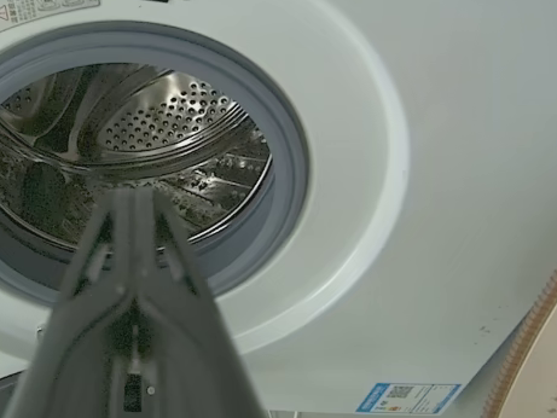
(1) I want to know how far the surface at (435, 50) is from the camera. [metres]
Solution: 0.471
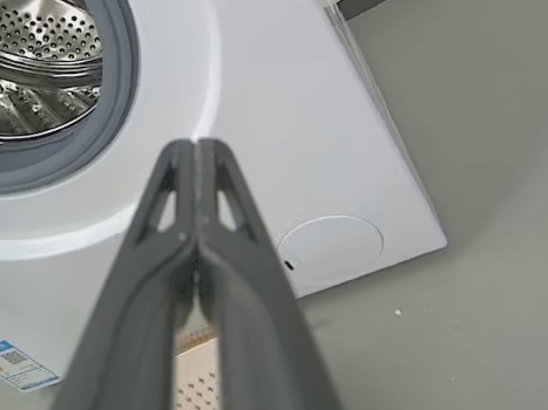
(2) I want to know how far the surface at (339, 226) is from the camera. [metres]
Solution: 0.628
